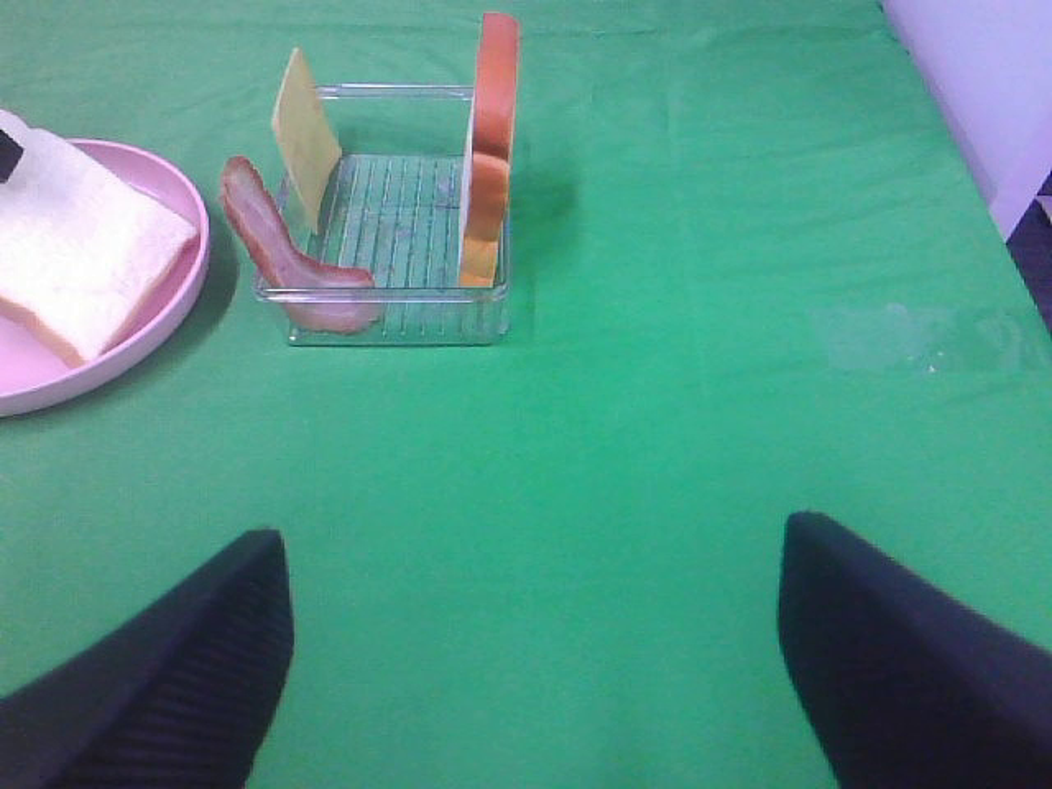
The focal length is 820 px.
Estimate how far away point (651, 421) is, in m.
0.43
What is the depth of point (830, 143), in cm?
58.1
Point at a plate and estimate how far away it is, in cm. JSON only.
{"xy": [38, 378], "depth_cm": 43.6}
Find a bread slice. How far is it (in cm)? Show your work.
Position in the image: (490, 127)
Endpoints: (466, 148), (510, 151)
Span in the image = √((510 − 466)² + (151 − 148)²) = 44 px
Physical span ≈ 2.2 cm
Distance = focal length × physical span / span in the image = 820 × 2.2 / 44 = 41.0 cm
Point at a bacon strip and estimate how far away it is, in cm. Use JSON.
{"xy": [250, 206], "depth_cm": 42.3}
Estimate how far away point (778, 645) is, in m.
0.35
